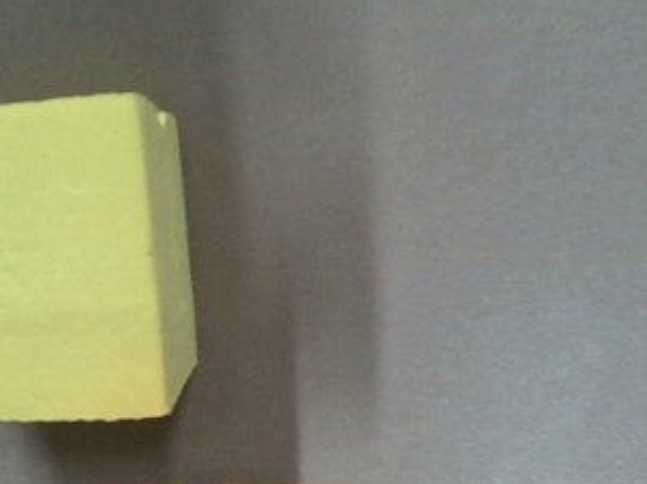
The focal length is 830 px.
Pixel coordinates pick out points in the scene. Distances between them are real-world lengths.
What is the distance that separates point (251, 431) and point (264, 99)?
0.280 feet

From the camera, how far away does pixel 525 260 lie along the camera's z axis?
212mm

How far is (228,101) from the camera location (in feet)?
0.696

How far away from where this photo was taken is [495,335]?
21.3 cm

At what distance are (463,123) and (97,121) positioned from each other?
0.310ft

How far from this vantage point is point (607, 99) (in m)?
0.210

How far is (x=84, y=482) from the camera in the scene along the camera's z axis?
0.217 metres

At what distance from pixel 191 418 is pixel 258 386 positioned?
0.020 metres

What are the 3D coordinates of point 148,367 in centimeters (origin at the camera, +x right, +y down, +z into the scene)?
(-3.4, 2.5, 15.9)

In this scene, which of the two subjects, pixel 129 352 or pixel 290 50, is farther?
pixel 290 50

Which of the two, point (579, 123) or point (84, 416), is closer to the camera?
point (84, 416)

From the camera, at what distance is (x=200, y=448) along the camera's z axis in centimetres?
21.6

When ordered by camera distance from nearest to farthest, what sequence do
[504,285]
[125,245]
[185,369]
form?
1. [125,245]
2. [185,369]
3. [504,285]

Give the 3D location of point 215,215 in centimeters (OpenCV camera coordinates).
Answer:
(-2.8, -0.7, 21.3)

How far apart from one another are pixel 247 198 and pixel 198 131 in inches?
0.82

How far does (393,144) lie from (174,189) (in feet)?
0.183

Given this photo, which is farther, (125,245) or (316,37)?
(316,37)

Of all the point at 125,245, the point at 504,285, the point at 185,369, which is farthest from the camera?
the point at 504,285

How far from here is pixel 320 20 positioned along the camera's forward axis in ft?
0.692

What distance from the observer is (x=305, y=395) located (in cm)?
21.5

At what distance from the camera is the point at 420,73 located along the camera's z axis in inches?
8.31

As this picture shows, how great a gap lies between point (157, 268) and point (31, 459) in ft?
0.299

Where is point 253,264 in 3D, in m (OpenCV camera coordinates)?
(-0.018, 0.006, 0.214)
